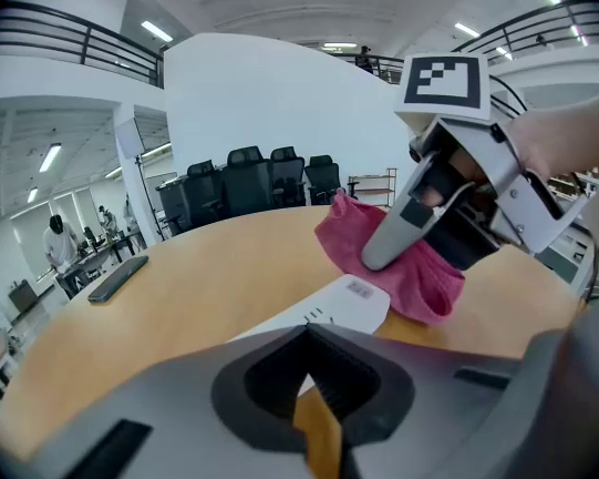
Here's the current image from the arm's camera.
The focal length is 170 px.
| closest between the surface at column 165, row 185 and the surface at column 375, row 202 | the surface at column 165, row 185 |
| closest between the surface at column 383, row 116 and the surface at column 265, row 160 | the surface at column 265, row 160 |
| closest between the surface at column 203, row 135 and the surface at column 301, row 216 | the surface at column 301, row 216 |
